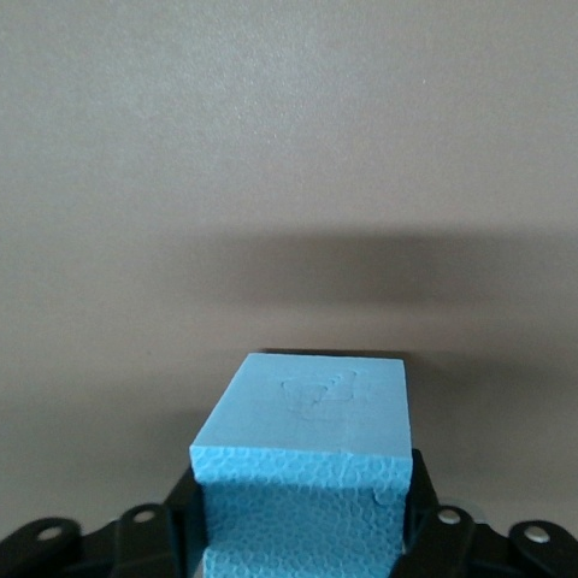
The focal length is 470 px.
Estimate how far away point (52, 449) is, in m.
0.21
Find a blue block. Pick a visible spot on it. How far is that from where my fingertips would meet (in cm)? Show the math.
Where the fingertips would meet: pixel (310, 470), depth ≈ 16.4 cm
Blue block: pixel (302, 448), depth ≈ 12.2 cm
Forward = object depth − fingertip depth = 12.2 − 16.4 = -4.2 cm
Right of the fingertips ≈ 0.1 cm
Down from the fingertips ≈ -2.2 cm
Straight-line distance = √(forward² + right² + down²) = √((-4.2)² + 0.1² + (-2.2)²) = 4.7 cm
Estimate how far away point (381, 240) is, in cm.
18.6
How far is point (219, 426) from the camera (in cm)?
13.1
